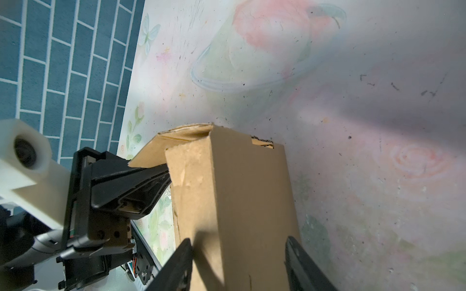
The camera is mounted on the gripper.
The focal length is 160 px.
Which one, up or down in the camera frame, makes the tool point straight at the cardboard at pixel (217, 155)?
=> up
left/right distance from the fingertips to the cardboard at pixel (217, 155)
(Unit: centimetres) Number only. Positive means left.
=> 1.0
what's the forward distance to the cardboard at pixel (217, 155) from the fingertips along the gripper's axis
(Unit: centimetres) Number only.
=> 2.6
